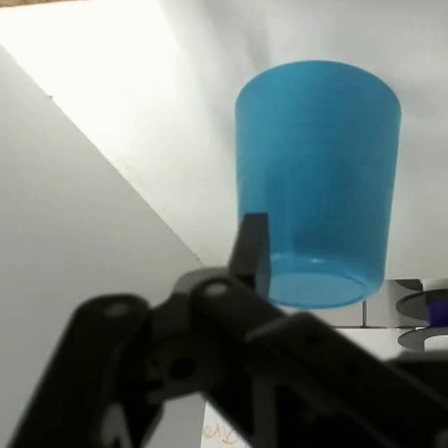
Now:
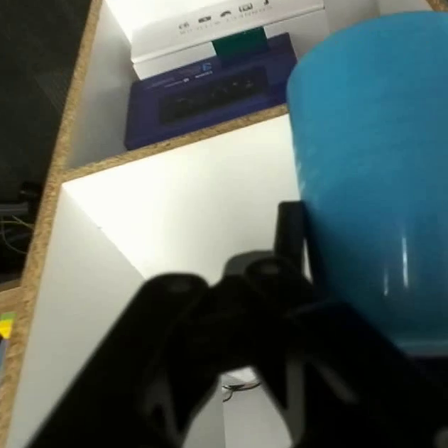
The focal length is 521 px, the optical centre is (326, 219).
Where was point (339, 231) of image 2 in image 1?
moved
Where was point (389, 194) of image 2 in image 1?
moved
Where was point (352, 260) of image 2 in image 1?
moved
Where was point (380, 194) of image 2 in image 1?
moved
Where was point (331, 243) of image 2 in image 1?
moved
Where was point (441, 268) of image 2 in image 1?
moved
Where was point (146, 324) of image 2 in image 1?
on the gripper
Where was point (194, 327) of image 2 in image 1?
on the gripper
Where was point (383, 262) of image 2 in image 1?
moved
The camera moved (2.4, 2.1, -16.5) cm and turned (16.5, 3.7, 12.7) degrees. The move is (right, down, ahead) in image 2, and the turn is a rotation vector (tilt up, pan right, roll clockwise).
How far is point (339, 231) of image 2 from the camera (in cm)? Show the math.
Match in image 1: it moved, so can't triangulate
Depth ≈ 13.8 cm
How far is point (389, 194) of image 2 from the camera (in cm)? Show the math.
Match in image 1: it moved, so can't triangulate
Depth ≈ 13.1 cm
